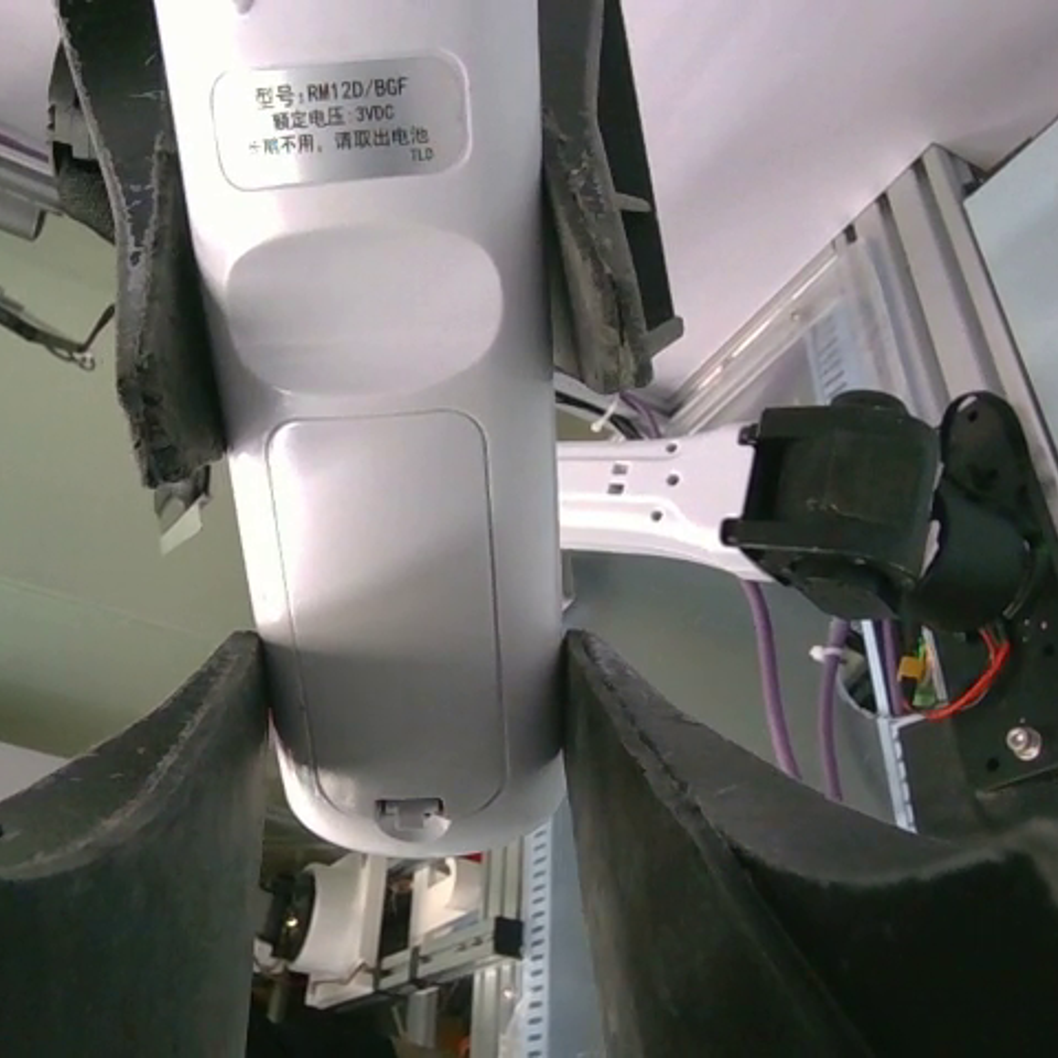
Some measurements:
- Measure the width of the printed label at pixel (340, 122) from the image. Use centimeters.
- 1.2 cm
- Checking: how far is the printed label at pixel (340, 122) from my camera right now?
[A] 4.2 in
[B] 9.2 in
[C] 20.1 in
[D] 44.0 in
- A
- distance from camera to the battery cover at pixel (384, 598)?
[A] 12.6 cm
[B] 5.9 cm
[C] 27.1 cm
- A
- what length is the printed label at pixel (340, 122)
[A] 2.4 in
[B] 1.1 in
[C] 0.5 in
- B
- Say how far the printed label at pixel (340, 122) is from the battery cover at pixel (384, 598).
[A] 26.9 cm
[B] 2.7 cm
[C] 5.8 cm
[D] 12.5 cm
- C
